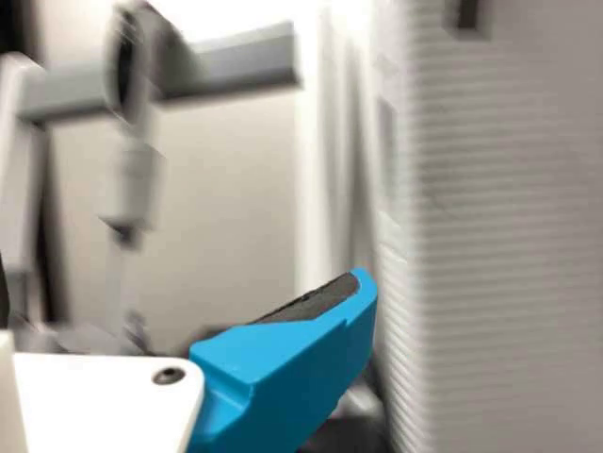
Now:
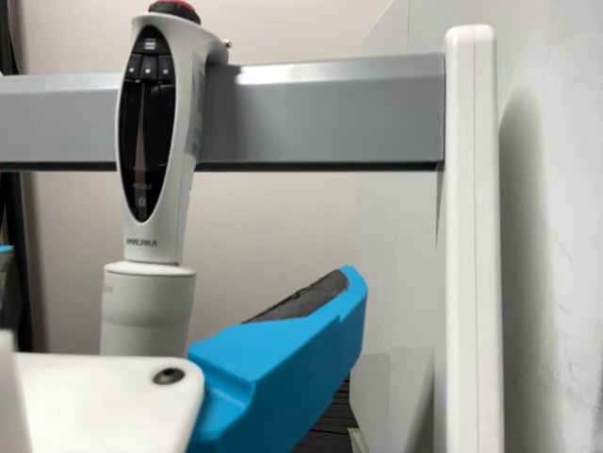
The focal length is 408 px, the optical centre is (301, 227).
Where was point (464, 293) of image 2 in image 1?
[304, 131]
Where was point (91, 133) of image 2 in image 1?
[91, 80]
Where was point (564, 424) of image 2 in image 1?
[374, 205]
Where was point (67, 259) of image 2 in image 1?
[89, 265]
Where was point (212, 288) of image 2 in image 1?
[216, 275]
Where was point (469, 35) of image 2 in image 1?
out of view
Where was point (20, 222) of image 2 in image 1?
[47, 236]
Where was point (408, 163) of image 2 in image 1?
[278, 70]
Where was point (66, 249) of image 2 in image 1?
[88, 256]
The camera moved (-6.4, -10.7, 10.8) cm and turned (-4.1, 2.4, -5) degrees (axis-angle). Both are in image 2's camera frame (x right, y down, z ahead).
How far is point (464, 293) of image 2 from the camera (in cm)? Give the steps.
Match in image 1: (304, 131)
Lens distortion: small
With the camera's turn undone = (304, 131) rotated by (4.1, -2.4, 5) degrees = (297, 100)
Disparity in y = 100 - 293 = -193 px
Pixels from centre = 100 - 227 = -127 px
Depth = (focal length * move down - pixels from centre * move ahead) / disparity = (408 * (-10.7) - (-127) * 10.8) / (-193) = (-4365.6 - (-1371.6)) / (-193) = -2994 / (-193) = 15.5 cm
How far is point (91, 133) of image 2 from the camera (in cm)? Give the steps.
Match in image 1: (91, 80)
Lens distortion: small
With the camera's turn undone = (91, 80) rotated by (4.1, -2.4, 5) degrees = (78, 23)
Disparity in y = 23 - 133 = -110 px
Pixels from centre = 23 - 227 = -204 px
Depth = (focal length * move down - pixels from centre * move ahead) / disparity = (408 * (-10.7) - (-204) * 10.8) / (-110) = (-4365.6 - (-2203.2)) / (-110) = -2162.4 / (-110) = 19.7 cm
